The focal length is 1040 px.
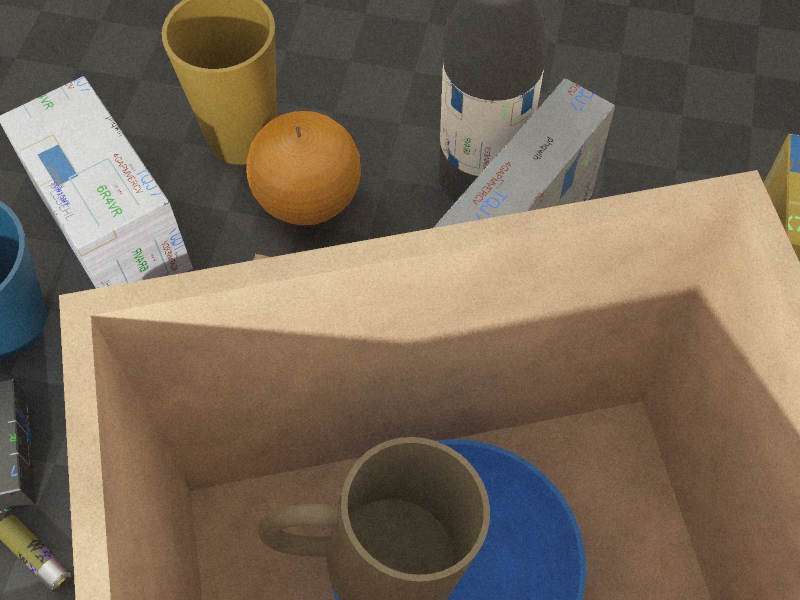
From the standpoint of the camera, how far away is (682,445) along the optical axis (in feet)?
1.896

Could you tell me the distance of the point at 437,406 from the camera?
0.577 metres

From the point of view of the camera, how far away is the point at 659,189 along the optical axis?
44.8 cm

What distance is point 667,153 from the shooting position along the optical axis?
0.730 metres

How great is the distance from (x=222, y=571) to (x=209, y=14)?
0.349m

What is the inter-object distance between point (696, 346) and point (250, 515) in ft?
0.878

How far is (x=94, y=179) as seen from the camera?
627mm

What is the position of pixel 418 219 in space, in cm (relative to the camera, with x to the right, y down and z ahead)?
(1.2, -5.4, 70.5)

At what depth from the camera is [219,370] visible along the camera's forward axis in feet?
1.594

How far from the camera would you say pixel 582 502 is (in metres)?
0.605

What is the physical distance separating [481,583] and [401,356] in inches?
5.99

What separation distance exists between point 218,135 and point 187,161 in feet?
0.147

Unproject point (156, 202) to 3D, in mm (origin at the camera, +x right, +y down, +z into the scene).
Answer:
(-144, -58, 618)

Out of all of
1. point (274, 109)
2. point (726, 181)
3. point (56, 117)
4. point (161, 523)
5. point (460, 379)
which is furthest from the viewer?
point (274, 109)

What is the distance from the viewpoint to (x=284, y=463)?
60.4 cm

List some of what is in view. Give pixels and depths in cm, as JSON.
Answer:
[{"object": "box", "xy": [96, 187], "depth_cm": 62.4}, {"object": "battery", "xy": [33, 553], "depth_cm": 58.2}]

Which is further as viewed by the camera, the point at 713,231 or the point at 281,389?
the point at 281,389
